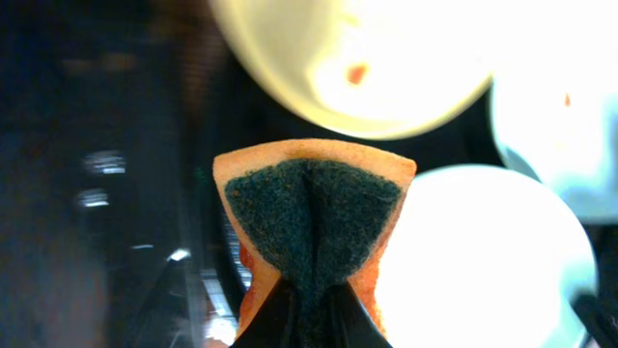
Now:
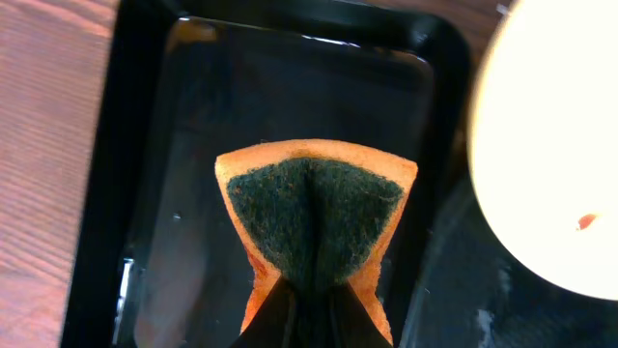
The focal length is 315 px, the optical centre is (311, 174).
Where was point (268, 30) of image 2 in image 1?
out of view
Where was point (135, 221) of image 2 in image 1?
out of view
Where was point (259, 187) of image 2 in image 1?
moved
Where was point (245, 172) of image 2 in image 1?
moved
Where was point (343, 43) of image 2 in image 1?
out of view
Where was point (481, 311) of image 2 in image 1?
hidden
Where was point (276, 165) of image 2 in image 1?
moved
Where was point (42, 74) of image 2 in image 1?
out of view
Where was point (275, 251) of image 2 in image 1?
moved
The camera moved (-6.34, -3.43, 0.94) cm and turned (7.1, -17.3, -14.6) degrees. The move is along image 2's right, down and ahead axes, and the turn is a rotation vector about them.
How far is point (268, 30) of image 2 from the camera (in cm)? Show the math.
In image 1: out of view, so can't triangulate
Depth by eye ~ 19.6 cm
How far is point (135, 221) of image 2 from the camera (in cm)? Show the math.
In image 1: out of view, so can't triangulate
Depth by eye ~ 21.2 cm
